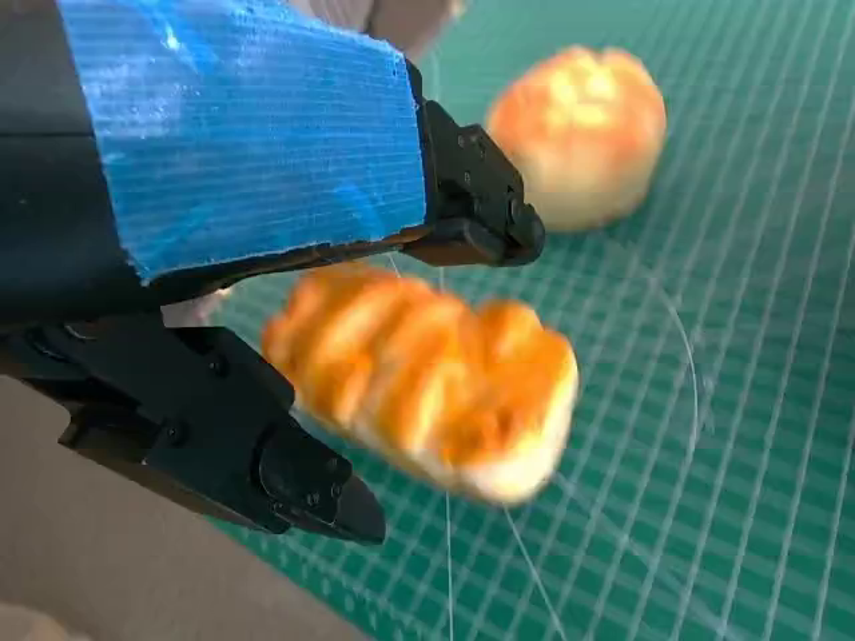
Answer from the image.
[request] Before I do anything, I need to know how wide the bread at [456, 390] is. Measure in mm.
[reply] 56
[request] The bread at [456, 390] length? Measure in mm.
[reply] 104
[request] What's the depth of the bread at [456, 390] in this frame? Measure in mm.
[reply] 150
